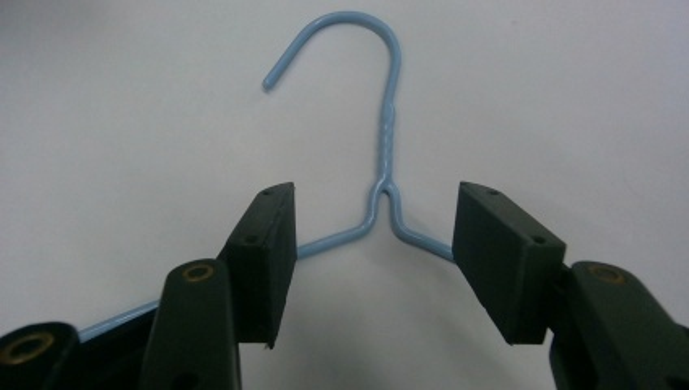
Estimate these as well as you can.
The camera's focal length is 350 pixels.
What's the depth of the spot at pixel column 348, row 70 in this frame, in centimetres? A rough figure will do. The camera is 15 centimetres from the spot at pixel column 348, row 70.
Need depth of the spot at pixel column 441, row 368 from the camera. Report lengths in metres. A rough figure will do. Close to 0.12 metres.
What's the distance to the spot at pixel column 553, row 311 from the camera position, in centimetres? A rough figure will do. 7 centimetres from the camera.
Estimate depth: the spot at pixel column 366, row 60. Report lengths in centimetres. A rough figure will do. Roughly 15 centimetres from the viewpoint.
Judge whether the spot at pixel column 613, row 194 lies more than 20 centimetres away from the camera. no
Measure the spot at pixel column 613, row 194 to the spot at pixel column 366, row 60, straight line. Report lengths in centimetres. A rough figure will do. 11 centimetres or so.
